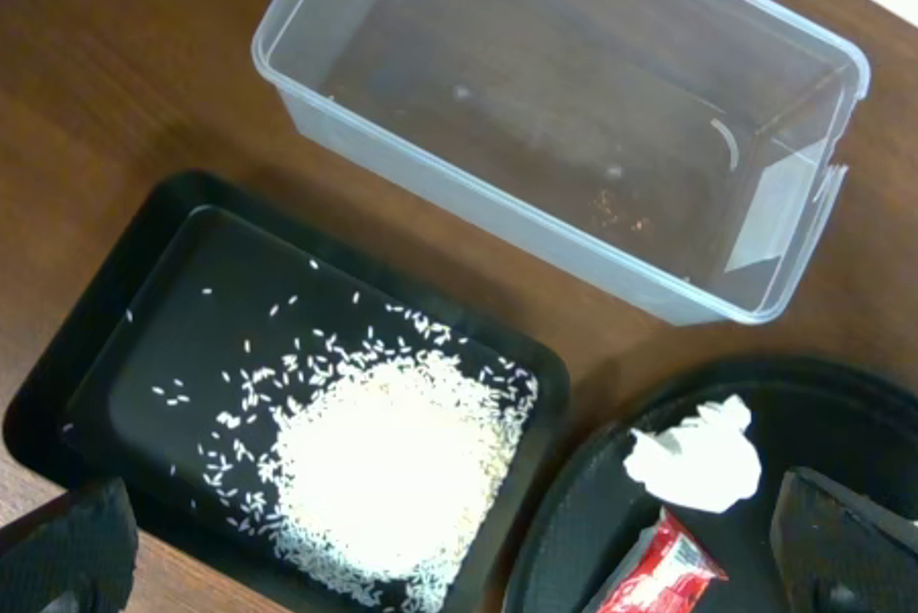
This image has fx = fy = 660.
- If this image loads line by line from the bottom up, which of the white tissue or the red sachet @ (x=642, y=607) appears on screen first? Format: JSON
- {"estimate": "the red sachet"}
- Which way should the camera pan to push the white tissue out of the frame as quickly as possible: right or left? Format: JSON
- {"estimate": "left"}
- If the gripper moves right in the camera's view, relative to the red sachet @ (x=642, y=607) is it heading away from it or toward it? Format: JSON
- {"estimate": "toward it"}
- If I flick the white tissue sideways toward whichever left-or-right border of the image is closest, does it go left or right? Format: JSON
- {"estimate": "right"}
